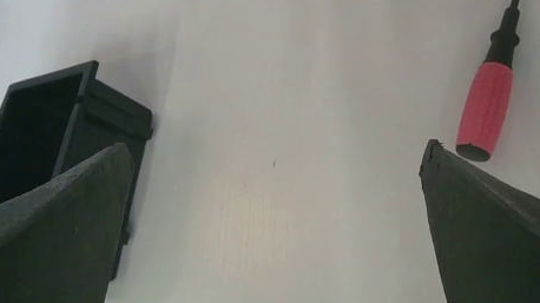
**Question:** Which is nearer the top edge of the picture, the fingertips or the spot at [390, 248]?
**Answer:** The fingertips.

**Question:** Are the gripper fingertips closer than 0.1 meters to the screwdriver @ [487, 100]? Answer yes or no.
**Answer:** No.

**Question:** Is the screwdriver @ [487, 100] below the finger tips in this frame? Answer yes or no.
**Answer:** No.

